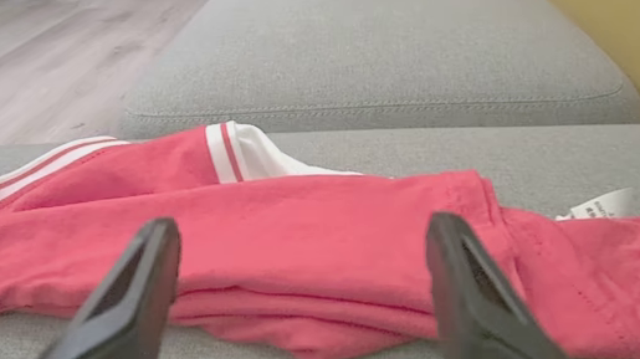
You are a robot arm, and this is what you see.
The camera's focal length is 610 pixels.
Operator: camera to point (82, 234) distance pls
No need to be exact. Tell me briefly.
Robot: Roughly 28cm from the viewpoint.
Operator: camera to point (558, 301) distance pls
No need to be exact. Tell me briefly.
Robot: Roughly 24cm from the viewpoint.
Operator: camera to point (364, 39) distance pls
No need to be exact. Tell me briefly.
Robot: Roughly 68cm from the viewpoint.
